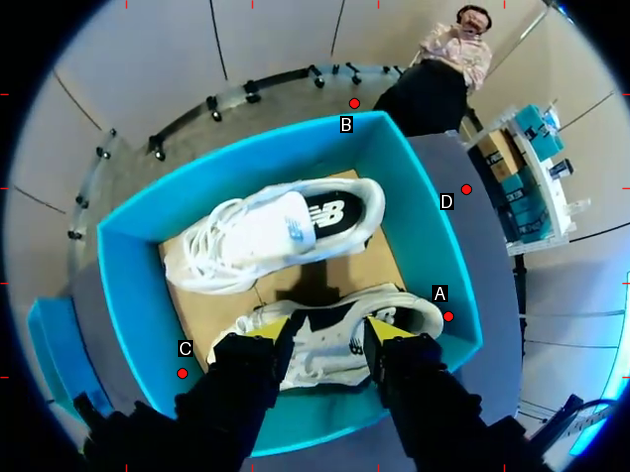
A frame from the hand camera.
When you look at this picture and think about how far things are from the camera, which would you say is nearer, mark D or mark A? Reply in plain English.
Of mark D and mark A, the one in front from the camera's view is mark A.
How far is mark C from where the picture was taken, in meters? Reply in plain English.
Mark C sits 0.197m from the camera.
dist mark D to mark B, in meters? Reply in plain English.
The direct distance between mark D and mark B works out to 1.316m.
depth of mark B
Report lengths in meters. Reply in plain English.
The distance from the camera to mark B is 1.324m.
